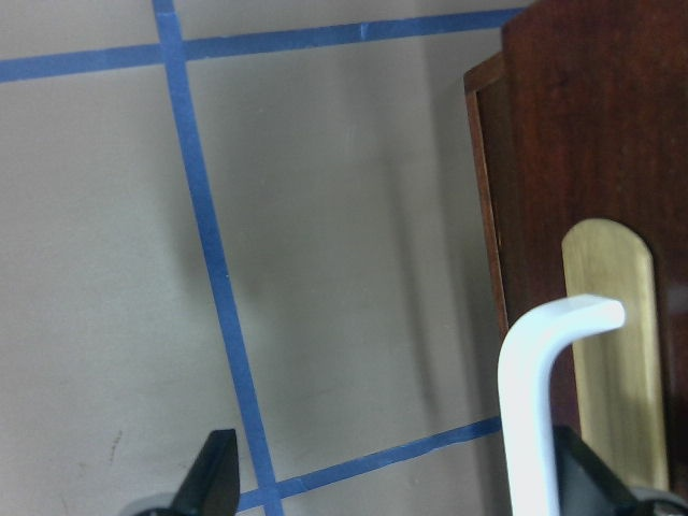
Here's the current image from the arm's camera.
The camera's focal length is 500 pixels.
the white loop handle seen at column 533, row 410 depth	13.7 centimetres
the spot at pixel column 85, row 160/the spot at pixel column 608, row 220 farther from lens	The spot at pixel column 85, row 160
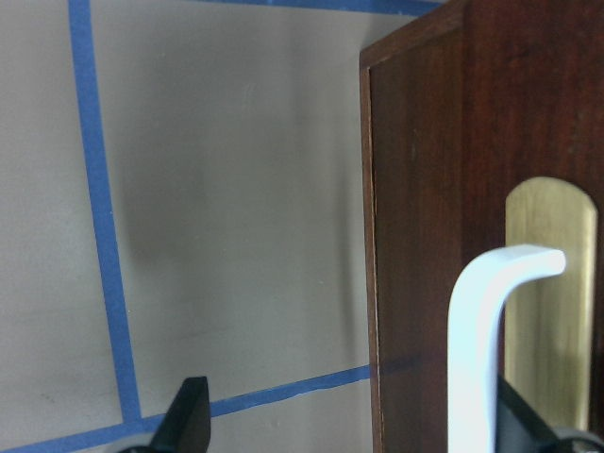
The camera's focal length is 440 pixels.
the brass plate seen at column 552, row 311 depth	13.8 centimetres
the spot at pixel column 547, row 40/the spot at pixel column 61, row 367 farther from lens	The spot at pixel column 61, row 367
